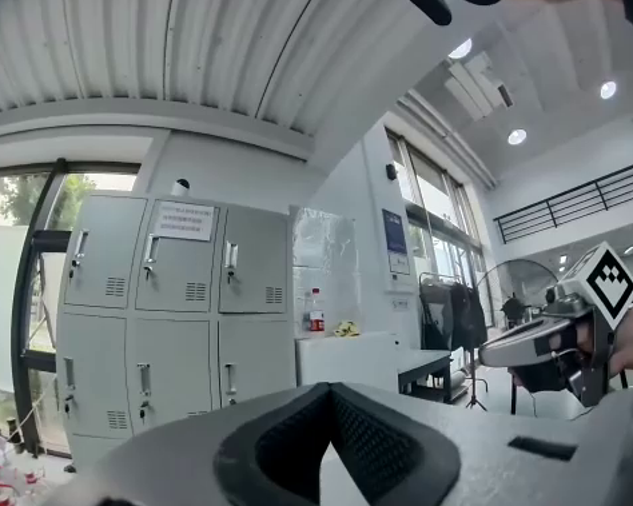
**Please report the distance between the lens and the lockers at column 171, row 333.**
0.58 meters

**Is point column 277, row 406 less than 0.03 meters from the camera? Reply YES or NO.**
NO

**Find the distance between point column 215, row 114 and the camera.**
1.39 meters

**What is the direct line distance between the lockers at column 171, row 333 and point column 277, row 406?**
0.73 meters

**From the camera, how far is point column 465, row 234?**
3.70 meters

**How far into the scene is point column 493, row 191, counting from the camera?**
4.85 meters

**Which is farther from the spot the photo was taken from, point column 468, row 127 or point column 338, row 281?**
Point column 468, row 127

